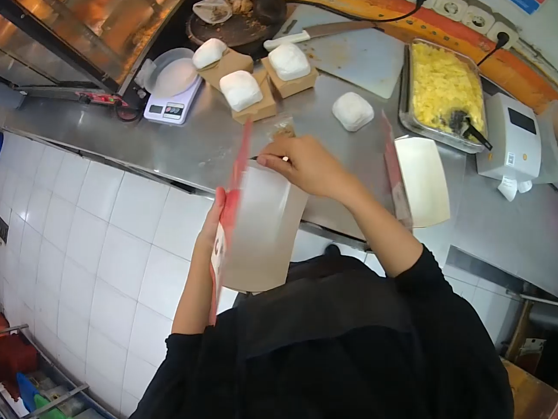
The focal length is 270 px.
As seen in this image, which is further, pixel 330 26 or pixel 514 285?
pixel 514 285

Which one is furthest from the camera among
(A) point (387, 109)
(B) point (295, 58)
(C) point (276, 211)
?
(A) point (387, 109)

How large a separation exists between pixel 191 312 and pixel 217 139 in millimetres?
423

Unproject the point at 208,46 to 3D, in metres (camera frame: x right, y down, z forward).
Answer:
(-0.168, -0.402, 0.546)

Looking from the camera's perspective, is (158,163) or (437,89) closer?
(437,89)

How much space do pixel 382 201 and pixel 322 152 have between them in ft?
1.240

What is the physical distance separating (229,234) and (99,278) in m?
1.738

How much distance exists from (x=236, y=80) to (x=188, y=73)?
0.647 ft

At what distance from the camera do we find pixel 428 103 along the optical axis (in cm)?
53.0

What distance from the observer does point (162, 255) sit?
1495mm

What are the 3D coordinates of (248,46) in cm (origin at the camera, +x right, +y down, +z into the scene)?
(-7.8, -43.7, 61.3)

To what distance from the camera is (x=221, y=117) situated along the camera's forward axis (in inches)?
25.79

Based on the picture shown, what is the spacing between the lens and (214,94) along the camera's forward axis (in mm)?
666

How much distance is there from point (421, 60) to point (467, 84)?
0.454 ft

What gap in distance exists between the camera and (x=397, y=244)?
1.107 ft

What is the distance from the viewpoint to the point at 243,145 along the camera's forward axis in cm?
62.9

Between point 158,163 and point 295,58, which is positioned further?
point 158,163

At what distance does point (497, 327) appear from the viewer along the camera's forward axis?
1077 millimetres

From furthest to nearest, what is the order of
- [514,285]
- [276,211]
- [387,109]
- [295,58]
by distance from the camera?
[514,285], [387,109], [295,58], [276,211]

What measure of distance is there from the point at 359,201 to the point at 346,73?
44.5 cm

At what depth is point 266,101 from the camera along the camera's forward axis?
1.827 ft

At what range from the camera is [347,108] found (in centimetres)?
55.3

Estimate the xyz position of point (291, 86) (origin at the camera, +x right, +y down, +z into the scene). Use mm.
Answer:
(31, -289, 575)
